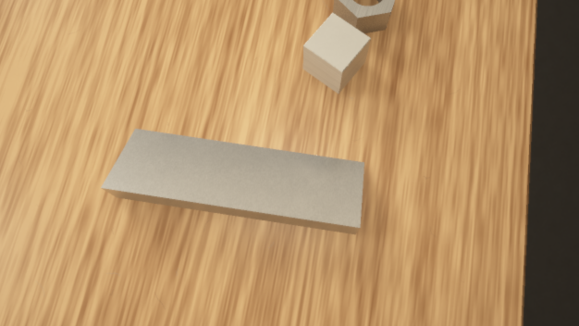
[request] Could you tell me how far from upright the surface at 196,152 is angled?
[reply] 63 deg
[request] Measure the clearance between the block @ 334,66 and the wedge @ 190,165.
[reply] 4.4 cm
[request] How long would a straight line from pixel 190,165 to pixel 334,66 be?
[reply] 10.6 cm
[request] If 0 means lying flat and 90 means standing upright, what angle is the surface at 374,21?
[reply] 90 deg
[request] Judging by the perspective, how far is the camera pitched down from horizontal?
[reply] 72 deg
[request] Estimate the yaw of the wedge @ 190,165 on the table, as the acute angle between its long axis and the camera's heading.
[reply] 76 deg
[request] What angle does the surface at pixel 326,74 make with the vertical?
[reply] 0 deg
